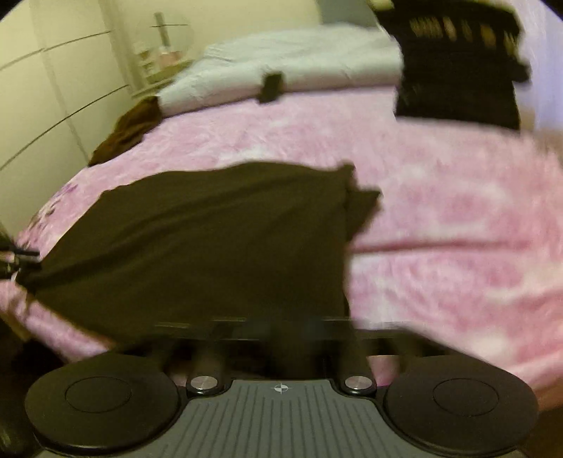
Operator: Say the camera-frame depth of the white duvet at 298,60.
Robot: 86.5cm
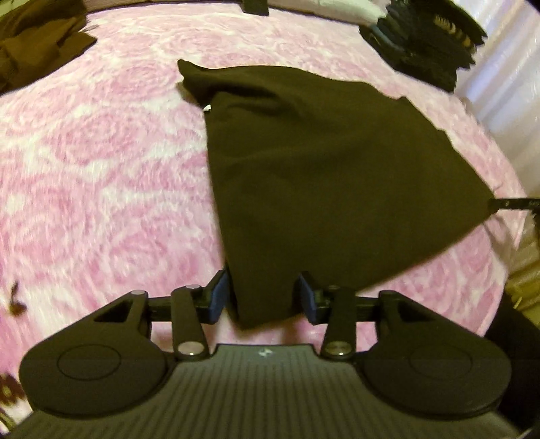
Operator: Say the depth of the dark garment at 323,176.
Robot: 23.8cm
